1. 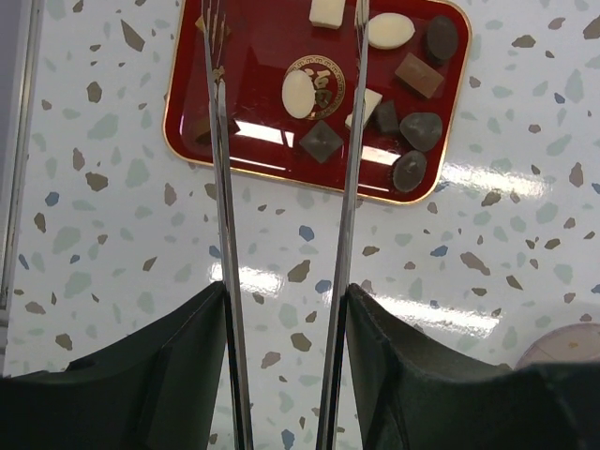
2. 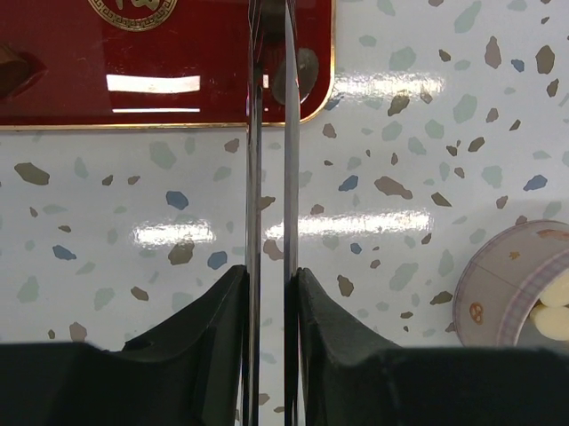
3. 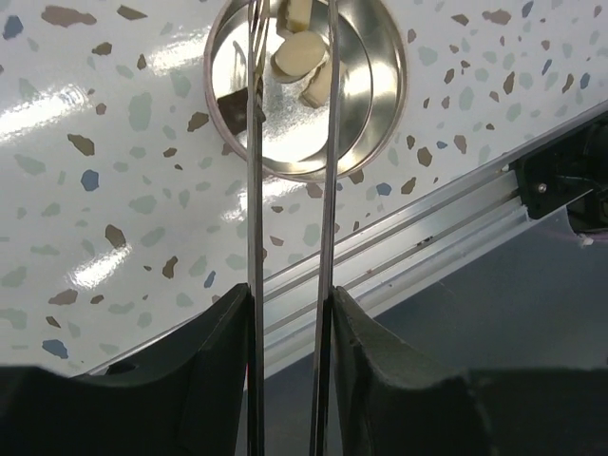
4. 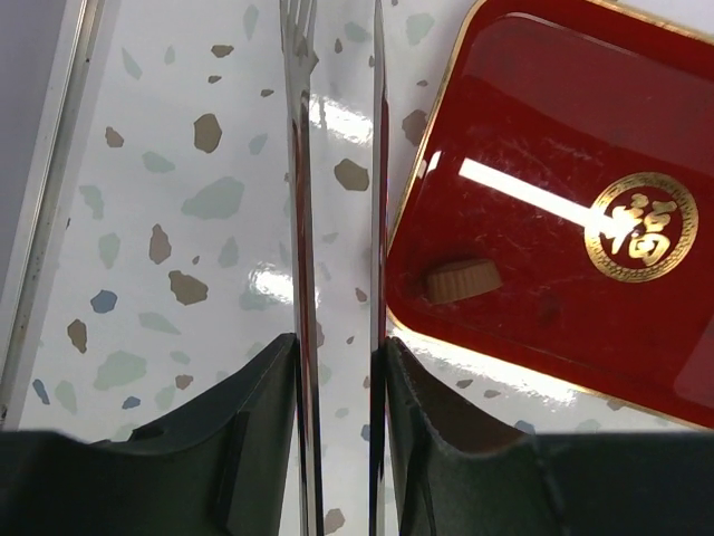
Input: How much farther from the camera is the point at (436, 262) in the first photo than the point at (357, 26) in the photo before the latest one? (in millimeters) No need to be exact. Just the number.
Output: 53
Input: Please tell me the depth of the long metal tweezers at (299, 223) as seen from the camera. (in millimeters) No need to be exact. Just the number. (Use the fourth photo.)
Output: 225
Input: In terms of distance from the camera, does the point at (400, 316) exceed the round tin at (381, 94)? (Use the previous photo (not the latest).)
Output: yes
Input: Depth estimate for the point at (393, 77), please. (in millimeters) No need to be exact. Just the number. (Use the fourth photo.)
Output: 209
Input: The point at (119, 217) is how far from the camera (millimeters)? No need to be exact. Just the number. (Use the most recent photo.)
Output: 227
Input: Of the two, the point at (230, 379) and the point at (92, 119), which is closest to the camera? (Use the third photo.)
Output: point at (230, 379)
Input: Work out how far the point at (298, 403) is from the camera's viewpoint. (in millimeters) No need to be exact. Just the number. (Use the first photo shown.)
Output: 348
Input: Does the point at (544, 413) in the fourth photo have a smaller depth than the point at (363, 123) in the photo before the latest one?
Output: yes
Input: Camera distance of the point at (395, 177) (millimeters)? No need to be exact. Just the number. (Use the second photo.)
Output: 251
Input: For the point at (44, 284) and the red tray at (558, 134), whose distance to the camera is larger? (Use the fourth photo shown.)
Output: point at (44, 284)
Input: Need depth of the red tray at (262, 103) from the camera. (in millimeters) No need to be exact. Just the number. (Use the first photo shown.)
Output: 324
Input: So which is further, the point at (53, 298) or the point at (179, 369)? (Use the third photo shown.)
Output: point at (53, 298)
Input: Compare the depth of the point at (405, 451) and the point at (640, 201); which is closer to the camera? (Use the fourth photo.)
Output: point at (405, 451)
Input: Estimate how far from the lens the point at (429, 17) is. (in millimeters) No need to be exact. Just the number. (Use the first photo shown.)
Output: 302
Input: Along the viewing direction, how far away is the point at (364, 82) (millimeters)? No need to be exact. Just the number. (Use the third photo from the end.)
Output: 233
